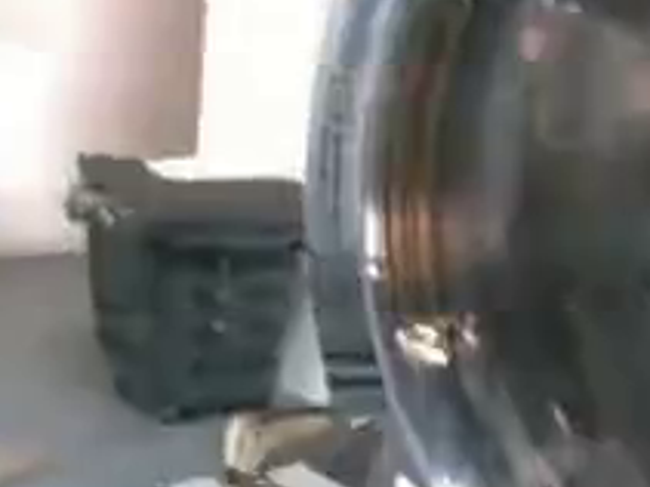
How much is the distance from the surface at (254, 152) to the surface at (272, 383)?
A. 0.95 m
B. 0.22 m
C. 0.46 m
C
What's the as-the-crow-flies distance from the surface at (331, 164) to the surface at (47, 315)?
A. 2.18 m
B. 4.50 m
A
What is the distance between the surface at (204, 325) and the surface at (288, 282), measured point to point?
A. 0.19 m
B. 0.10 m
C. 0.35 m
A
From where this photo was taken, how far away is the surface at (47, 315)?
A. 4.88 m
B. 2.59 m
B
